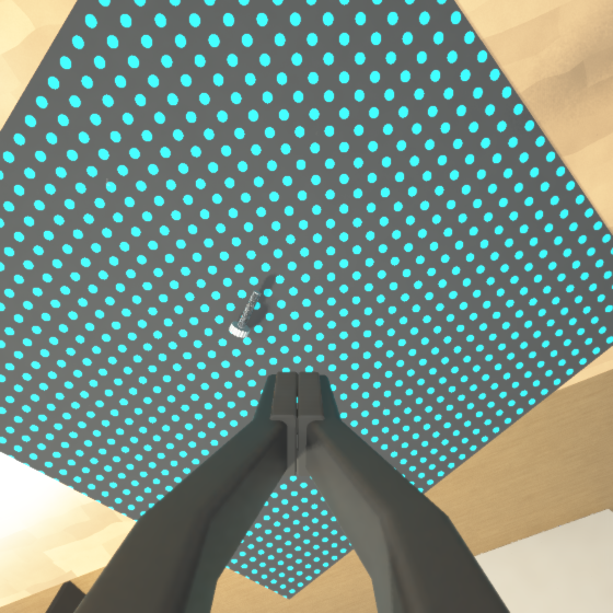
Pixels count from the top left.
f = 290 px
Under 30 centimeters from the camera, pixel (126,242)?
Yes

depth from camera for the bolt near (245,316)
Approximately 20.7 centimeters

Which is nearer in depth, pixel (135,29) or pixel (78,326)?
Pixel (135,29)

